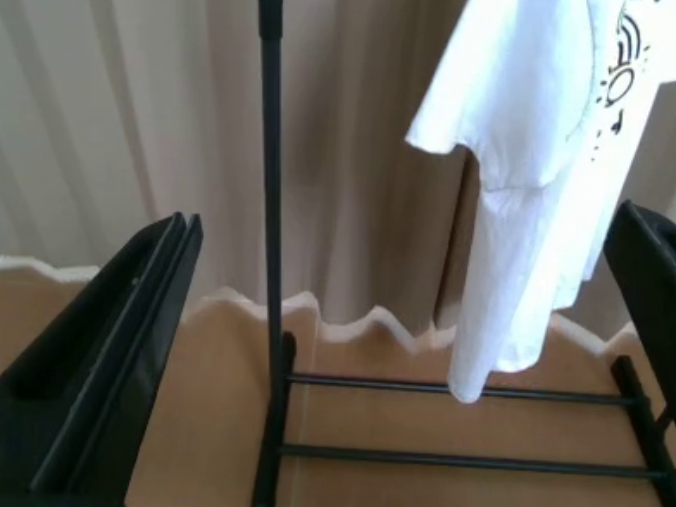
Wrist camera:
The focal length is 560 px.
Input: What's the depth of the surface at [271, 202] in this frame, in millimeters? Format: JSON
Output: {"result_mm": 791}
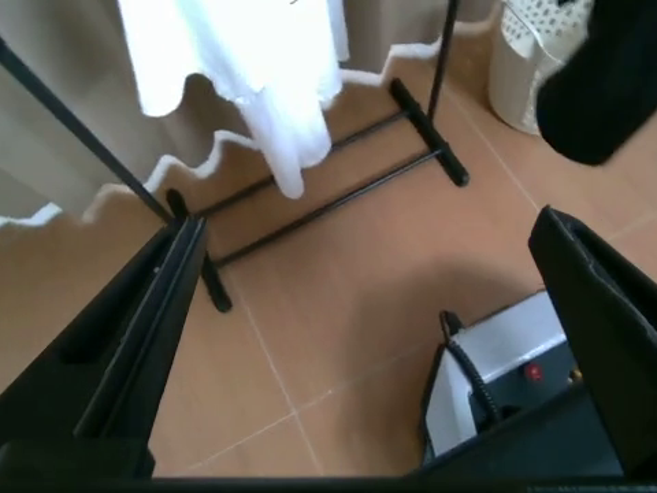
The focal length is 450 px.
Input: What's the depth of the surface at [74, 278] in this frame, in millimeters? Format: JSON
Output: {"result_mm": 1284}
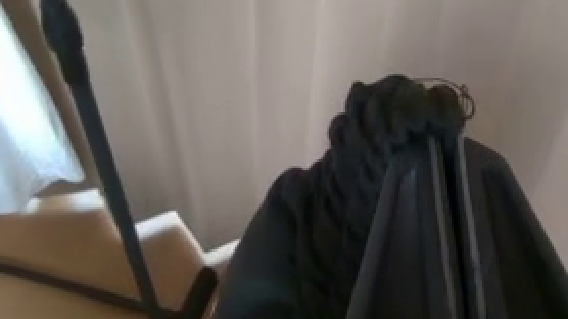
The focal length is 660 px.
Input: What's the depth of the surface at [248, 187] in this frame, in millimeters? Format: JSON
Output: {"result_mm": 1335}
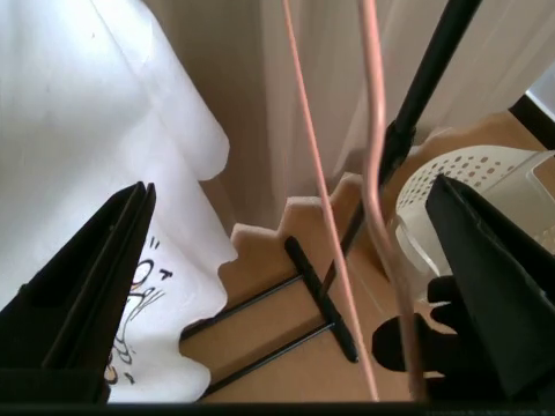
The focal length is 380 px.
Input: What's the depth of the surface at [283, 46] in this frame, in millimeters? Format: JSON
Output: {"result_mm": 575}
